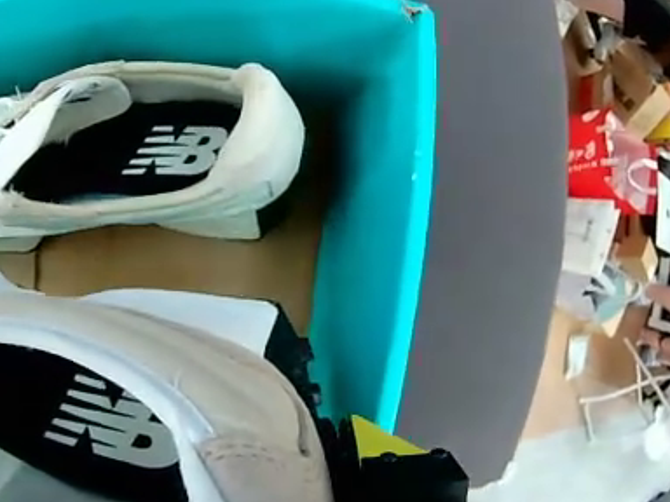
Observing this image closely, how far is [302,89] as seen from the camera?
207 millimetres

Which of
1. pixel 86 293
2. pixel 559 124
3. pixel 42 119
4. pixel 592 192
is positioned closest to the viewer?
pixel 42 119

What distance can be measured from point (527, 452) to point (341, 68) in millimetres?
1702

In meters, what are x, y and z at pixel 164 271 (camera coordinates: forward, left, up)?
(0.230, 0.114, -0.012)

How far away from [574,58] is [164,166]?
1.772 metres

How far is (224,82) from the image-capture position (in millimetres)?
150

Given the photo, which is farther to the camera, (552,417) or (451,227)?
(552,417)

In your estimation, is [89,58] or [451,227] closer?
[89,58]

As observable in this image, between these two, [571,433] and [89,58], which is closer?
[89,58]

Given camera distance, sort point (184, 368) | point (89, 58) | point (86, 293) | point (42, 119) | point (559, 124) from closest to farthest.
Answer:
point (184, 368), point (42, 119), point (89, 58), point (86, 293), point (559, 124)

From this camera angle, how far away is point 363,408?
138 millimetres

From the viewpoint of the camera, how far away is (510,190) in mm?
294

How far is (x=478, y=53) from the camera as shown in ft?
0.922

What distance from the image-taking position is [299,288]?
0.825ft

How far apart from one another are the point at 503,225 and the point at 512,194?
0.030m

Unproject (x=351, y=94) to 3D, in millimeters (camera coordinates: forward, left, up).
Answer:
(207, -10, 93)

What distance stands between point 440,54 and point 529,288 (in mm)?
221

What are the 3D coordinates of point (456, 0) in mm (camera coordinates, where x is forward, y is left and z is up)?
(274, -114, 236)

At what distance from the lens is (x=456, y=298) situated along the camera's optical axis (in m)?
0.288

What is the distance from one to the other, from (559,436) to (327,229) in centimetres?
175.3

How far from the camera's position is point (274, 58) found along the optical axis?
171mm

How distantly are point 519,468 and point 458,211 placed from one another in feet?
5.175

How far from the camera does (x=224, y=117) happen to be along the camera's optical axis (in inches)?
7.57
